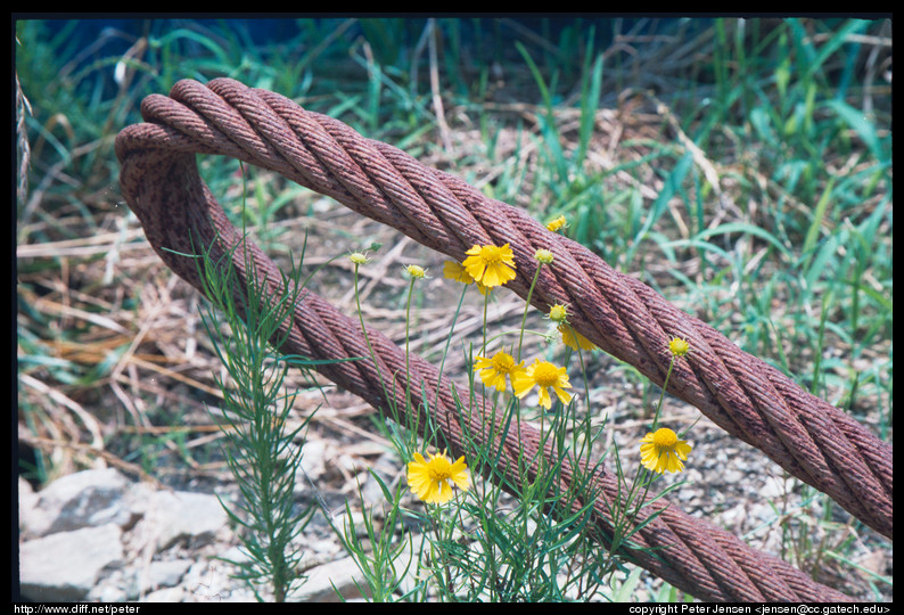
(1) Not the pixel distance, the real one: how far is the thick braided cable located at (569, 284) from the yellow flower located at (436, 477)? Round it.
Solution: The vector from the thick braided cable located at (569, 284) to the yellow flower located at (436, 477) has a length of 8cm.
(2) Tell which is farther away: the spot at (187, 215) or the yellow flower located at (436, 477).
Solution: Comparing how far the spot at (187, 215) and the yellow flower located at (436, 477) are from the camera, the farther is the spot at (187, 215).
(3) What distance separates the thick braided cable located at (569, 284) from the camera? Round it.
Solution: The range from the camera to the thick braided cable located at (569, 284) is 43cm.
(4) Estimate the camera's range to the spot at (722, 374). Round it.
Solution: The camera's distance to the spot at (722, 374) comes out to 43cm.
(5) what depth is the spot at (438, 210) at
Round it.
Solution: In this image, the depth of the spot at (438, 210) is roughly 43cm.
